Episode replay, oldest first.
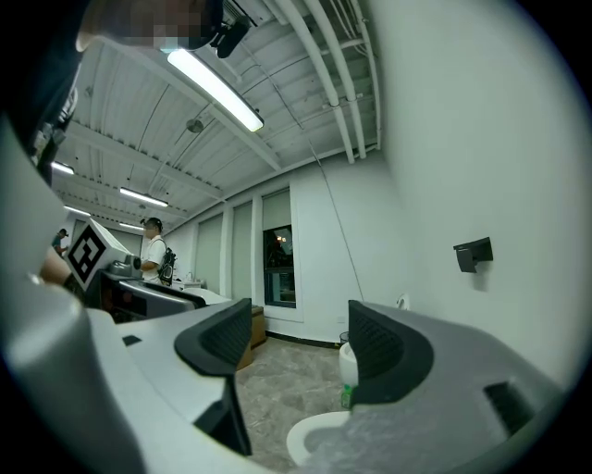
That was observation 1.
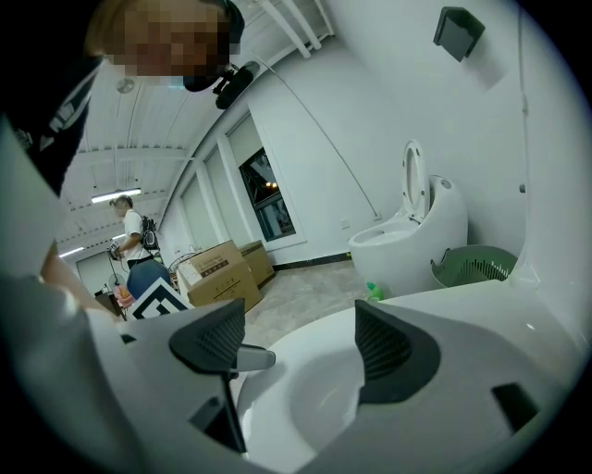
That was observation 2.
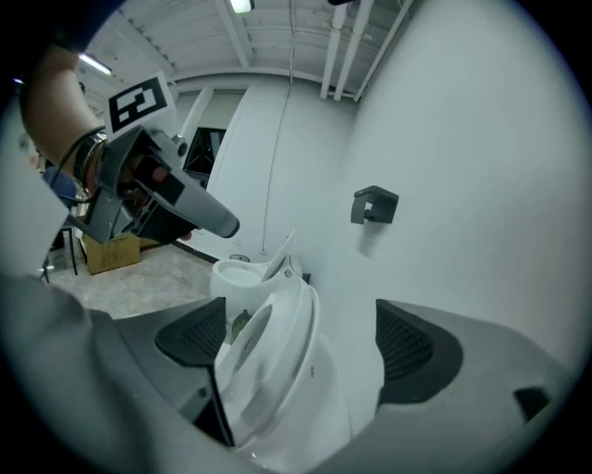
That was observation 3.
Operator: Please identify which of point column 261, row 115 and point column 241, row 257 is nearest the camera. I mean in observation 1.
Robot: Point column 261, row 115 is the nearer one.
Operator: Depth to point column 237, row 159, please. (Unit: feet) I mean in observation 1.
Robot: Looks like 7.1 feet.
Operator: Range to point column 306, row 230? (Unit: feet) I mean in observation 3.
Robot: 5.4 feet, roughly.
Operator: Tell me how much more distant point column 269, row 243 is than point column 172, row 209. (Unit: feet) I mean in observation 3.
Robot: That's about 5.2 feet.
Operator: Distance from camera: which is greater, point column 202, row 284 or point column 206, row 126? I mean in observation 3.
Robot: point column 206, row 126
